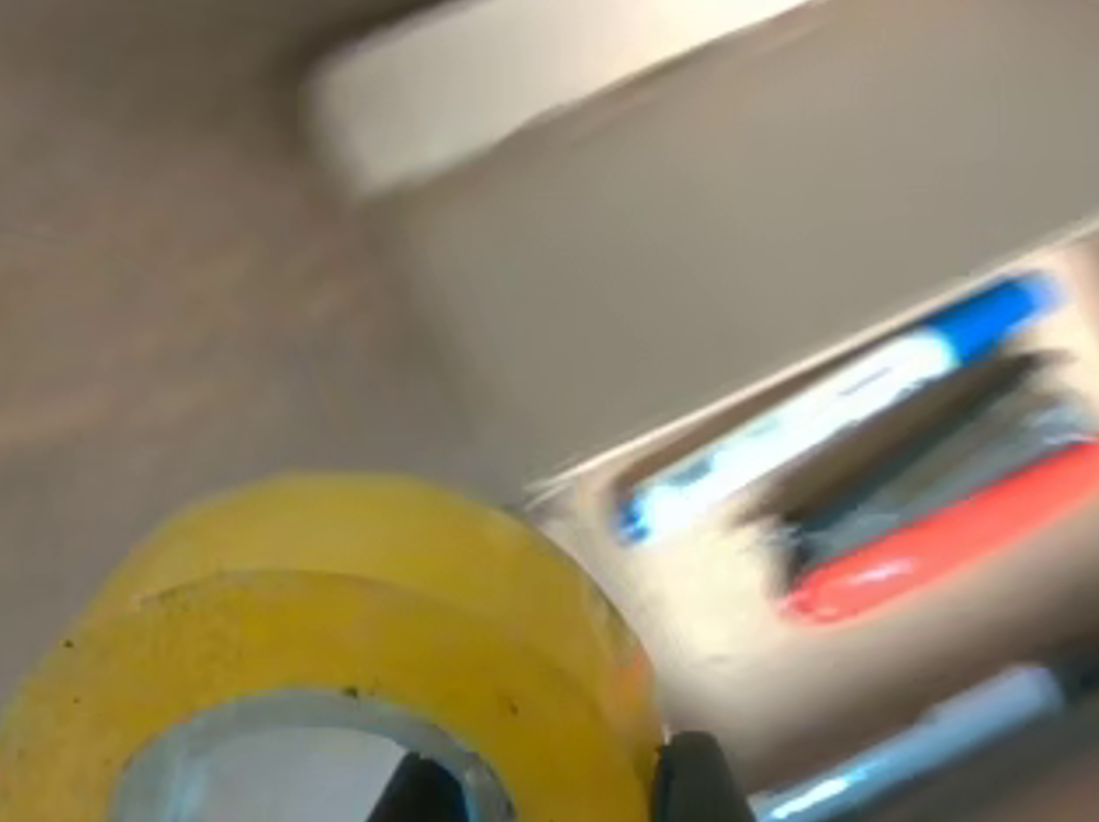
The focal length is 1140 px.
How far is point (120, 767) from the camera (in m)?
0.085
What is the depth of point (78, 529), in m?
0.311
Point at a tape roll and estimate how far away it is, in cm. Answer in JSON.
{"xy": [355, 589], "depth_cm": 7.9}
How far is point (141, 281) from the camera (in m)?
0.316
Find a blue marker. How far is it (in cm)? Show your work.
Location: (789, 417)
Opposite edges: (621, 528), (1048, 281)
Size in the image = sqrt((1048 - 621)**2 + (528 - 281)**2) = 493 px
Physical size ~ 14.2 cm
Distance = focal length * physical size / size in the image = 1140 * 14.2 / 493 = 32.8 cm
